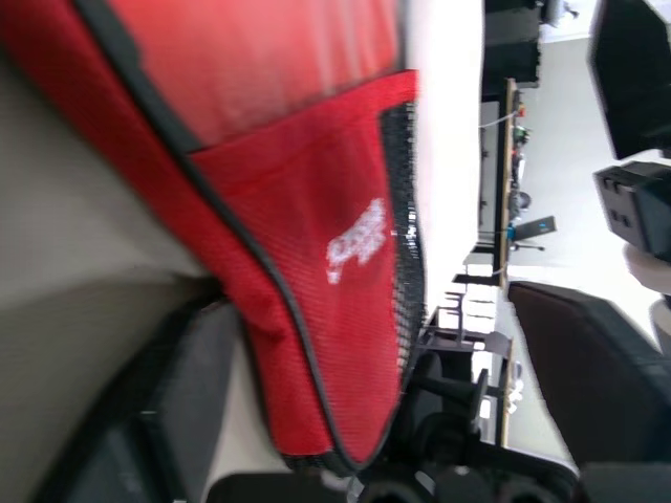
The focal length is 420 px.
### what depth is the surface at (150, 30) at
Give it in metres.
Approximately 0.075 m

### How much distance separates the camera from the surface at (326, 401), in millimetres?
Approximately 123 mm

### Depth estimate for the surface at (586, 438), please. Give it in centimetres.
Approximately 7.5 cm

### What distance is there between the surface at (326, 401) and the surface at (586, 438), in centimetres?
Approximately 6.9 cm

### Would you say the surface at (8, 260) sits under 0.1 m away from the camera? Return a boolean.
True

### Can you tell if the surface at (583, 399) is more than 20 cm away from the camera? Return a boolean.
False

